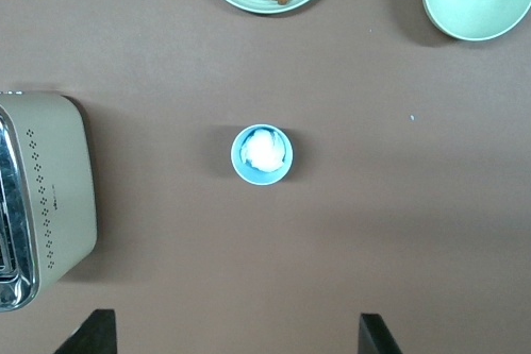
From the wrist camera view, how far is the toaster at pixel [9, 151] from the fingertips, in millimetres?
Answer: 384
